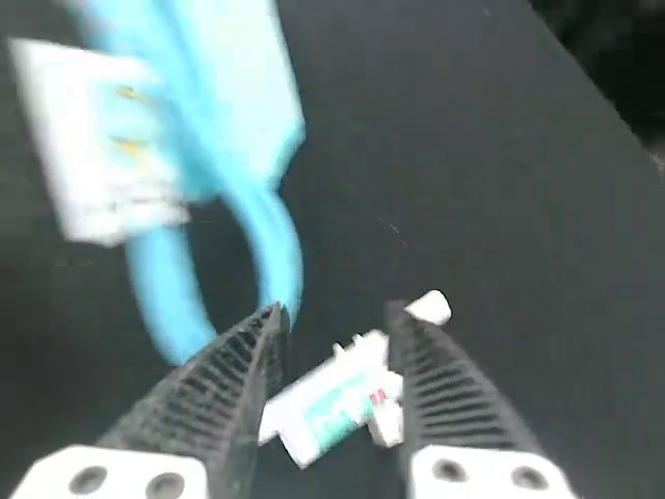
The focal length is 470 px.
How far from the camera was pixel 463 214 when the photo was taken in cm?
31.7

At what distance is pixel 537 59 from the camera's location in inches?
14.95

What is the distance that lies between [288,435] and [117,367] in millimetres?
91

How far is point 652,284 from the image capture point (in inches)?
13.37

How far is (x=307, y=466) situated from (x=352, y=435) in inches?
1.14

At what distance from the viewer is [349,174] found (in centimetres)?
30.3

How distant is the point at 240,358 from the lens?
0.108 m

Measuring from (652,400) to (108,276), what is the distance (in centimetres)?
34.4

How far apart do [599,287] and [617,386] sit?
0.065 meters

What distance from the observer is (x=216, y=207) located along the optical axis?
0.273 meters

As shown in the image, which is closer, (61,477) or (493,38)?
(61,477)

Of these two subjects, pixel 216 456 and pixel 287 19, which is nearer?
pixel 216 456

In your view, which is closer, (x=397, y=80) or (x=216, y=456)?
(x=216, y=456)

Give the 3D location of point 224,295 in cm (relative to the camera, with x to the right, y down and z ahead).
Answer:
(-5.6, 2.9, 25.9)

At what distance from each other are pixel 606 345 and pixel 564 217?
0.091 m

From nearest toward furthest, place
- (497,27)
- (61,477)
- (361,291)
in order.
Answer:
(61,477) < (361,291) < (497,27)

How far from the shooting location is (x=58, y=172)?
0.835 feet

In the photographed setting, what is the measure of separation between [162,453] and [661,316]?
1.200ft

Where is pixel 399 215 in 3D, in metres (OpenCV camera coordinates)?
(0.047, -0.018, 0.304)

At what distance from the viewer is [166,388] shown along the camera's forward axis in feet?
0.309

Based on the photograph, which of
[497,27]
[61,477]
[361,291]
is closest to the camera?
[61,477]

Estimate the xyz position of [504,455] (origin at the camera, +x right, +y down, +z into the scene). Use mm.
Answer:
(30, 35, 79)

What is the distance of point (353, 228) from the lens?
293 mm
